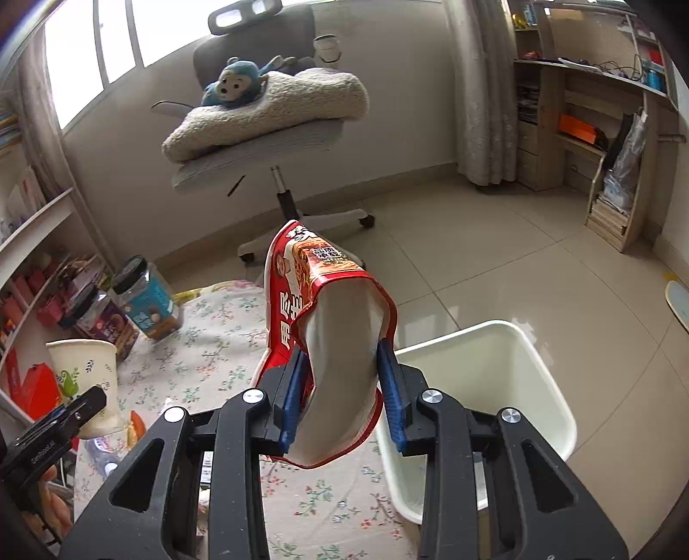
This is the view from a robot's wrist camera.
Looking through the camera, pixel (520, 151) is about 104.2 cm away.
In this image, the depth of pixel (523, 228) is roughly 88.3 cm.
Comparing how far pixel (548, 402) and pixel (169, 224) are from the camera, the nearer is pixel (548, 402).
Measured in 3D, the distance from pixel (153, 219) to pixel (548, 402) is 158.6 cm.
Between pixel (414, 295) and pixel (153, 219), the object deeper in the scene is pixel (153, 219).
Pixel (146, 225) has a depth from the camera of 108.7 cm.
